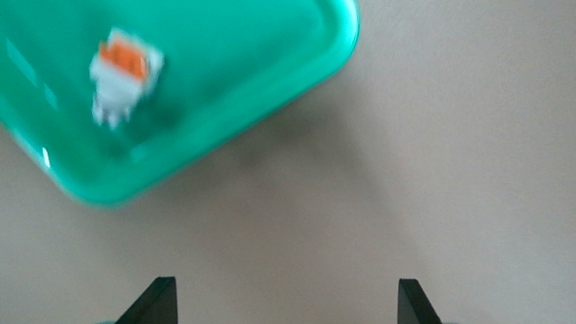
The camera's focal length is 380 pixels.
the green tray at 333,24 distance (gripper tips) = 18.0 cm
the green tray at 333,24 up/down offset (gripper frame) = up by 13.8 cm
